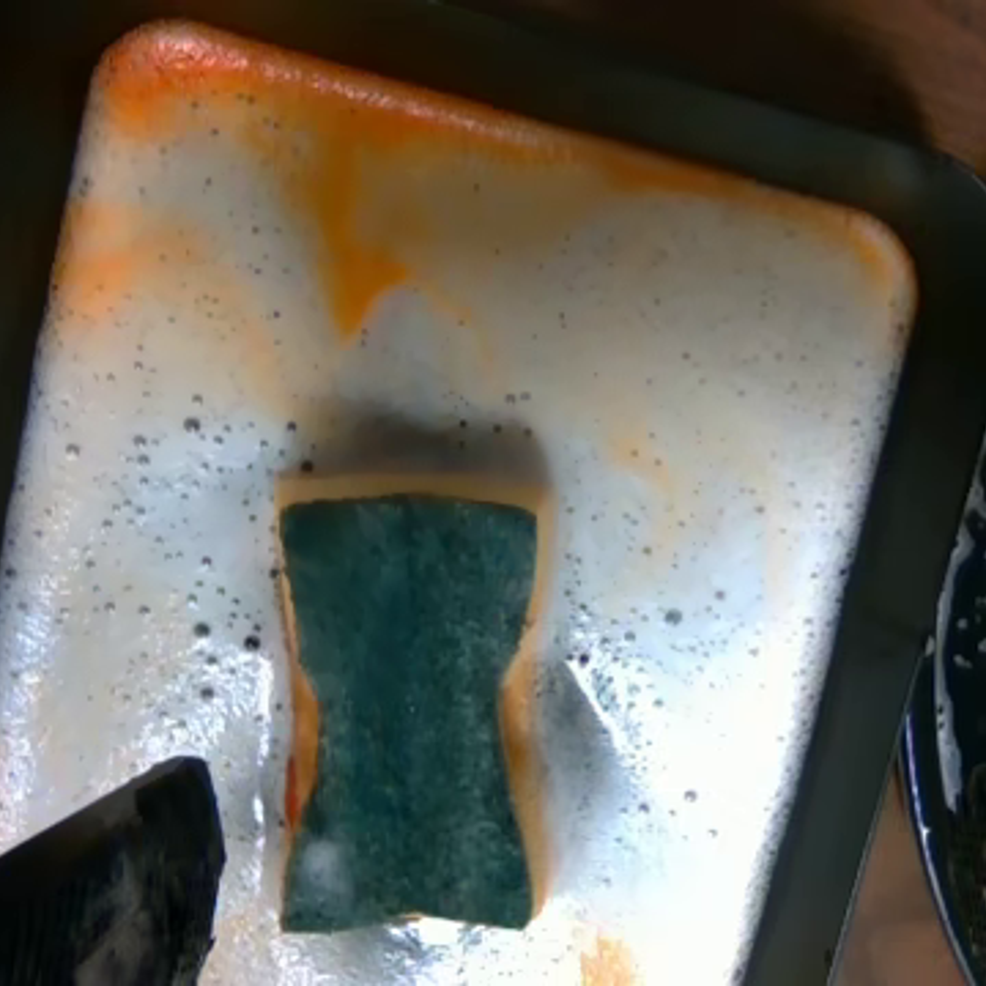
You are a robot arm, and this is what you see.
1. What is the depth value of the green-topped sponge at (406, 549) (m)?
0.166
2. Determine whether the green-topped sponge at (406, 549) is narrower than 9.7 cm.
yes
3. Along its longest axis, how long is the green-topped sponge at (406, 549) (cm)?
8.4
